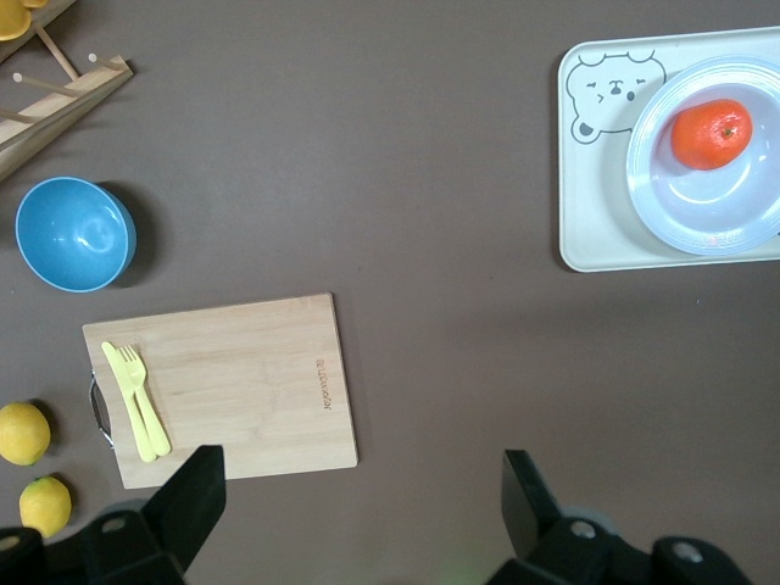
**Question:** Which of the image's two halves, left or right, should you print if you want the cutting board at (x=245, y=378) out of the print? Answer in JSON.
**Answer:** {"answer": "right"}

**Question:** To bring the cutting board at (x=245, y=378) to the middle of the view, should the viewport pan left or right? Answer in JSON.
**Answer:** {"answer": "left"}

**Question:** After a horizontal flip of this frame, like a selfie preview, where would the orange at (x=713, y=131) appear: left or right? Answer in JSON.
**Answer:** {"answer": "left"}

